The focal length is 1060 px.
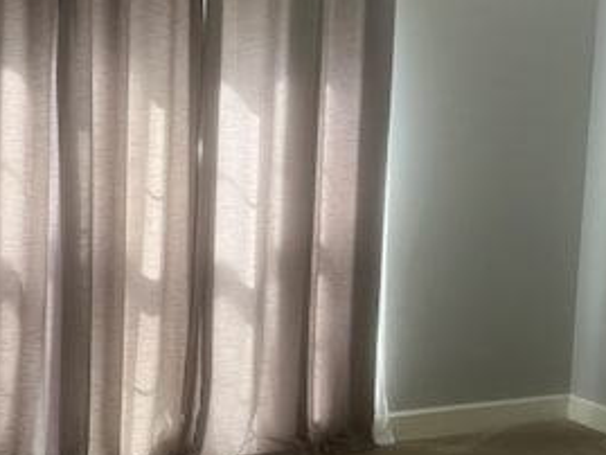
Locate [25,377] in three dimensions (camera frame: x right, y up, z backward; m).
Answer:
(-0.89, -0.48, -3.42)

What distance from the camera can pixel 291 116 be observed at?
149 inches

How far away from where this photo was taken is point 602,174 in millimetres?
4555

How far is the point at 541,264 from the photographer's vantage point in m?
4.56

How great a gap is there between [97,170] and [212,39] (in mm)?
593

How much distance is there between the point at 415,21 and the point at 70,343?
182 cm

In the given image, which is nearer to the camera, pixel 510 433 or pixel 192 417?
pixel 192 417

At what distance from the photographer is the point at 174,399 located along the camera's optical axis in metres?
3.72

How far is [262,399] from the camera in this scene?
3902 mm

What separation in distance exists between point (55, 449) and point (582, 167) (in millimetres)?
2534

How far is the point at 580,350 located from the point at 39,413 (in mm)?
2399

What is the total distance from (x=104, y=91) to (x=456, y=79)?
1500mm

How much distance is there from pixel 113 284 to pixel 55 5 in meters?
0.92

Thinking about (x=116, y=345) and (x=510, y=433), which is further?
(x=510, y=433)

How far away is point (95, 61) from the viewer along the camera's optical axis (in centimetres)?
344

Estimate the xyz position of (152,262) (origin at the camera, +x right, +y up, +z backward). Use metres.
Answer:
(-0.52, -0.12, -3.62)

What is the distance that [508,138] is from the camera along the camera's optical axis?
439 centimetres

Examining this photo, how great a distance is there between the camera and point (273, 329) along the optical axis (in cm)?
387

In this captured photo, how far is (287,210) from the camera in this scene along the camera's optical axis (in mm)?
3817

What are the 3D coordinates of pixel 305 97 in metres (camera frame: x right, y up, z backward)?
(0.01, 0.46, -3.80)

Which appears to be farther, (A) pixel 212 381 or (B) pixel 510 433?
(B) pixel 510 433
